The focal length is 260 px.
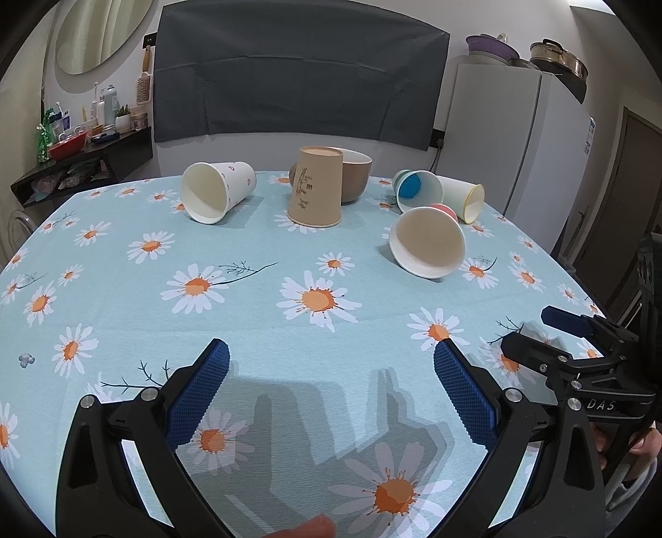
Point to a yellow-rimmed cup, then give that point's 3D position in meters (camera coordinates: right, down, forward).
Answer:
(466, 199), at (0.221, -0.113, 0.360)

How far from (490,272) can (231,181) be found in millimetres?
334

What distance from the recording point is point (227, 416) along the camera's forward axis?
0.118 m

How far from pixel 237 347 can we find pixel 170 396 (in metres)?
0.094

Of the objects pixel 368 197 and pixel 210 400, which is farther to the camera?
pixel 368 197

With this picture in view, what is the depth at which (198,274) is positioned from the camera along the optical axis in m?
0.207

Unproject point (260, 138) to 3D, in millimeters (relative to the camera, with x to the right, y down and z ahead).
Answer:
(-265, -495, 854)

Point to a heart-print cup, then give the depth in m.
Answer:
(217, 190), 0.263 m

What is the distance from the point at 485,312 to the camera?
21.8 cm

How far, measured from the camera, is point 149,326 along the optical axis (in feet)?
0.502

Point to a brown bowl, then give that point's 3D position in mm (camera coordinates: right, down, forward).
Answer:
(354,174), at (33, -127, 324)

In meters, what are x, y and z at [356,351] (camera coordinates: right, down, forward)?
(0.018, 0.057, 0.169)

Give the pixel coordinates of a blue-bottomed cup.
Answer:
(418, 190)

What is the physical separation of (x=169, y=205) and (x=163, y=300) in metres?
0.201

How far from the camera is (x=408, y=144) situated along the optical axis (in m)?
0.983

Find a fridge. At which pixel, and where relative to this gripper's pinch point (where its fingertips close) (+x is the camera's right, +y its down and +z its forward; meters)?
(517,137), offset (0.628, -0.476, 0.461)

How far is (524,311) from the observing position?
0.227 meters

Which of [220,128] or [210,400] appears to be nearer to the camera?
[210,400]

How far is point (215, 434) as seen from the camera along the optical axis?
0.108 meters

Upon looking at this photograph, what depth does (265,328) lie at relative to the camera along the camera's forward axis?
0.174m

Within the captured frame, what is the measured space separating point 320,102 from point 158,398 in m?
1.002

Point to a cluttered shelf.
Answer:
[83,153]

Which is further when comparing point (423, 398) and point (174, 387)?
point (423, 398)
